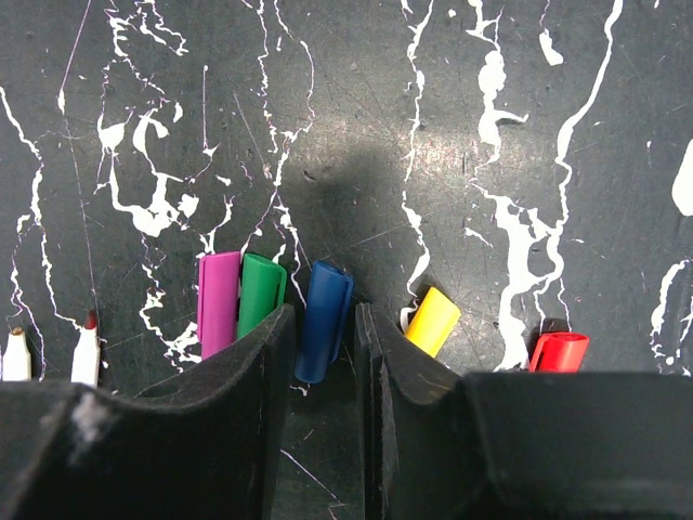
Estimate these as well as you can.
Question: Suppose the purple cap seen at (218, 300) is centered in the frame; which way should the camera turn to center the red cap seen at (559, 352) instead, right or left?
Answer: right

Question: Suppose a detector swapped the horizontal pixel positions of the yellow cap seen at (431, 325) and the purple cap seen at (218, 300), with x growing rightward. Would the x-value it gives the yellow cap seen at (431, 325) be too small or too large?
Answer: too small

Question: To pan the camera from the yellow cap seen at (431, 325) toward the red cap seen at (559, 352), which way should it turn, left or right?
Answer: right

